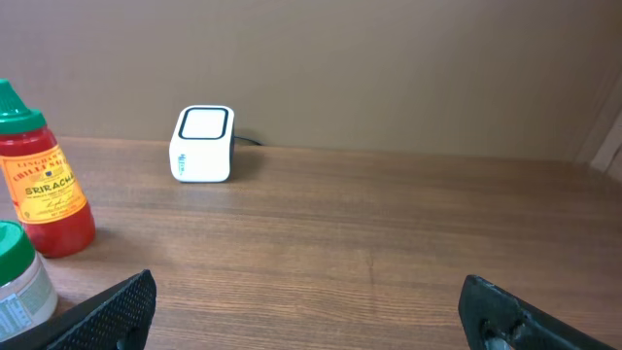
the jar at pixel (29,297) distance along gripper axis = 0.107 m
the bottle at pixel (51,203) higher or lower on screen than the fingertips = higher
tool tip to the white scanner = 0.426 m
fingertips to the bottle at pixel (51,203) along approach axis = 0.196 m
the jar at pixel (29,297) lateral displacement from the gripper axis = 0.216 m to the left
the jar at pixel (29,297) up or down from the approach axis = down
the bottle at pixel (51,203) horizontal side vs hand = left
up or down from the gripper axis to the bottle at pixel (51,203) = down
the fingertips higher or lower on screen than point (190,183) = lower
